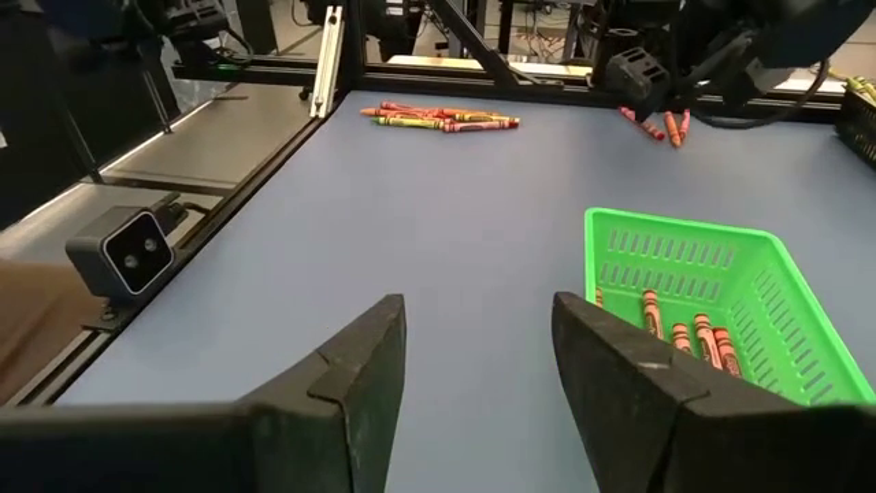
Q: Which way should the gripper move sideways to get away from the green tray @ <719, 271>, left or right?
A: left
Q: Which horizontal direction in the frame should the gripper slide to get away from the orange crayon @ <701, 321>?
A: left
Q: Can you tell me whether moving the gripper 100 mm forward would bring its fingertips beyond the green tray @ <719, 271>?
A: no
